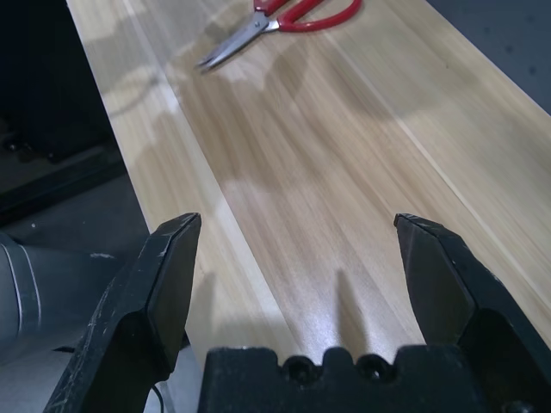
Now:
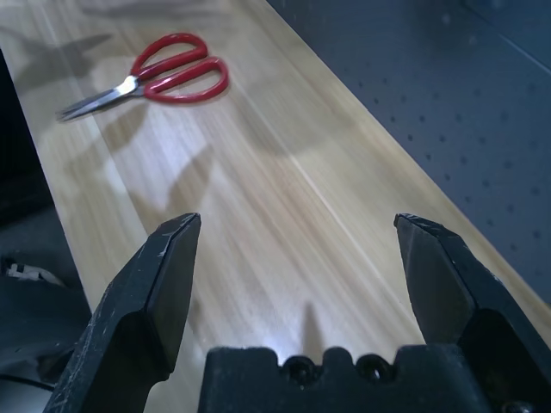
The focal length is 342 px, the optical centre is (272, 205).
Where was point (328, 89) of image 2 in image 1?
[439, 38]
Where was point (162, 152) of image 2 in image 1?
[244, 117]
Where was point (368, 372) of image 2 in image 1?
on the gripper
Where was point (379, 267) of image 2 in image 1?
[522, 260]
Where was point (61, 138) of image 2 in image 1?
[134, 102]
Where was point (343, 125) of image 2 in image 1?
[462, 82]
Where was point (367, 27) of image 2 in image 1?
out of view
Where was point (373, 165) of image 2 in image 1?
[504, 131]
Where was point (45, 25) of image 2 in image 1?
out of view
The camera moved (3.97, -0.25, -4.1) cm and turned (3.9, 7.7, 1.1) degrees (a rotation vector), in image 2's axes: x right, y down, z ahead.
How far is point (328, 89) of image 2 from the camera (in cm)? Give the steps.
Same point in image 1: (439, 38)
Lens distortion: small
Without the rotation = (439, 38) rotated by (-3.9, -7.7, -1.1) degrees = (379, 71)
Disparity in x = 379 - 328 = 51 px
Pixels from centre = 379 - 272 = 107 px
Depth = (focal length × move right - pixels from centre × move ahead) / disparity = (342 × 3.97 - 107 × (-4.1)) / 51 = (1357.74 - (-438.7)) / 51 = 1796.44 / 51 = 35.2 cm
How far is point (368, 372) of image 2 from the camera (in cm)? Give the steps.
Same point in image 1: it moves with the camera, so can't triangulate
Estimated depth ≈ 6.0 cm
